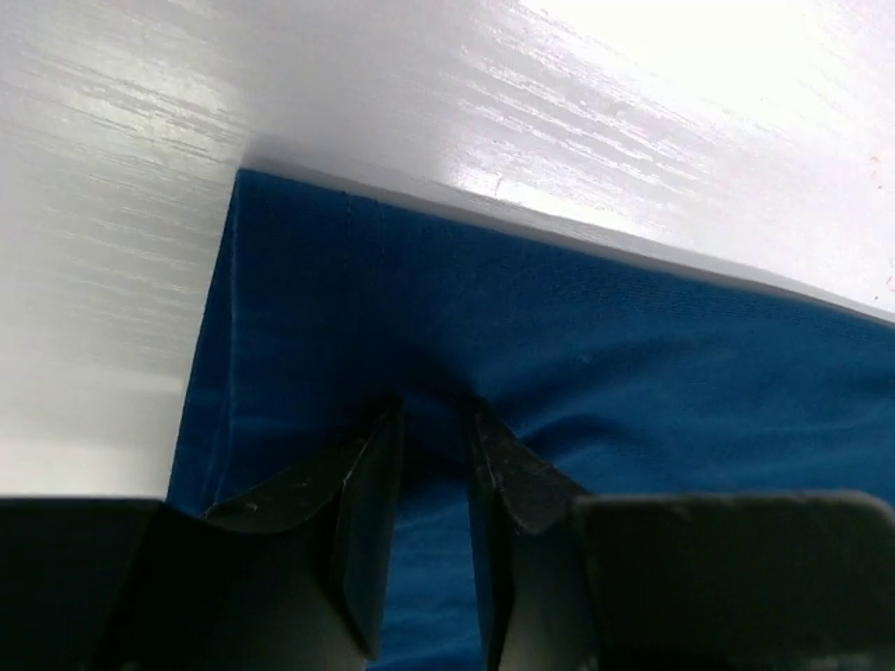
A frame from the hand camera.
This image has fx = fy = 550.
How far sideways must you move the gripper to be aligned with the navy cloth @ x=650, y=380 (centimeters)? A rough figure will do.
=> Right by 6 cm.
